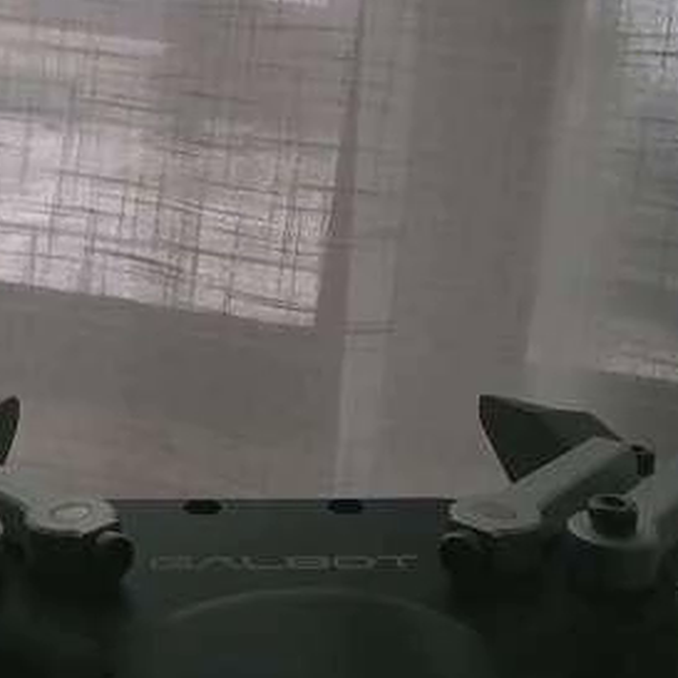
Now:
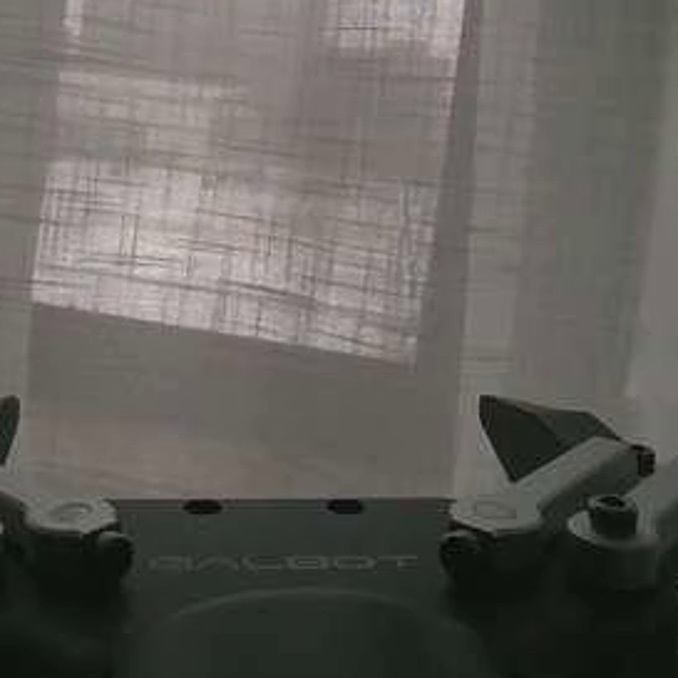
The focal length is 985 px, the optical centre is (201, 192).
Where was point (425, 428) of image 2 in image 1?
[302, 403]
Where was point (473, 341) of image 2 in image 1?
[351, 310]
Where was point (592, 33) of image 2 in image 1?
out of view
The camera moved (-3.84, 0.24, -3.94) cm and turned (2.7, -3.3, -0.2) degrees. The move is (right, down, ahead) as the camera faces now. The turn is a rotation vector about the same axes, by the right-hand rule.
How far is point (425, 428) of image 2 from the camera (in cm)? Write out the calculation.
In image 1: (302, 403)
Lens distortion: small
Without the rotation = (302, 403) rotated by (-2.7, 3.3, 0.2) degrees = (360, 454)
Shift in x = 360 - 425 = -65 px
Pixels from centre = 360 - 201 = 159 px
Depth = (focal length * move right - pixels from centre * move ahead) / shift = (985 * (-3.84) - 159 * (-3.94)) / (-65) = (-3782.4 - (-626.46)) / (-65) = -3155.94 / (-65) = 48.6 cm
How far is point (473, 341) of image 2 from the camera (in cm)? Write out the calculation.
In image 1: (351, 310)
Lens distortion: small
Without the rotation = (351, 310) rotated by (-2.7, 3.3, 0.2) degrees = (410, 360)
Shift in x = 410 - 473 = -63 px
Pixels from centre = 410 - 201 = 209 px
Depth = (focal length * move right - pixels from centre * move ahead) / shift = (985 * (-3.84) - 209 * (-3.94)) / (-63) = (-3782.4 - (-823.46)) / (-63) = -2958.94 / (-63) = 47.0 cm
